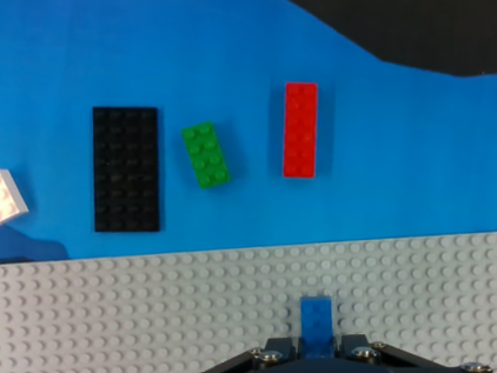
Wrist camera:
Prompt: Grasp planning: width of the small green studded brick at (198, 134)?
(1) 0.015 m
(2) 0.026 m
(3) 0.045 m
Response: 1

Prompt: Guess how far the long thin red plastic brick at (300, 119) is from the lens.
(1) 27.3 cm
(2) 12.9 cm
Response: 1

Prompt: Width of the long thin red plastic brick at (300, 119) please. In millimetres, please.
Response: 16 mm

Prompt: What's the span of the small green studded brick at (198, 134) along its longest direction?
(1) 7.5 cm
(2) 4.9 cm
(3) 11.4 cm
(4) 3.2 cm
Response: 4

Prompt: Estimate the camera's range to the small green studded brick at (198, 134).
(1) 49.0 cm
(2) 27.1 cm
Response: 2

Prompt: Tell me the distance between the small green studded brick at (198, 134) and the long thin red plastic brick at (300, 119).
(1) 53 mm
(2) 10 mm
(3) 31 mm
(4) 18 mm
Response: 1

